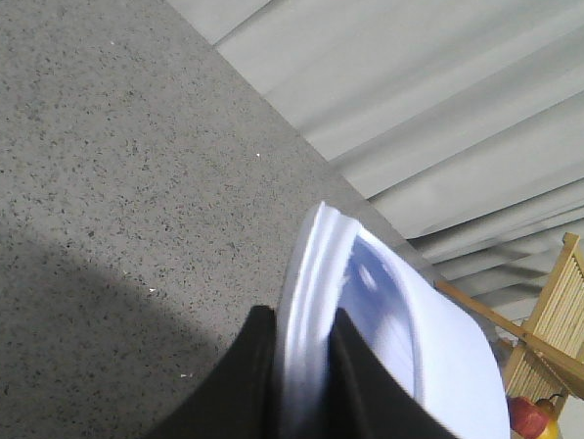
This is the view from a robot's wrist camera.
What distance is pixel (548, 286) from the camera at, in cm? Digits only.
89.4
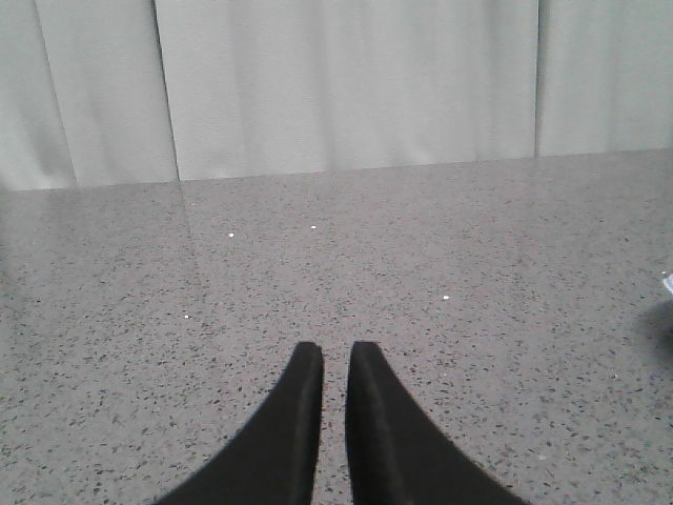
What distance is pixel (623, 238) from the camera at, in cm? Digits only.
40.0
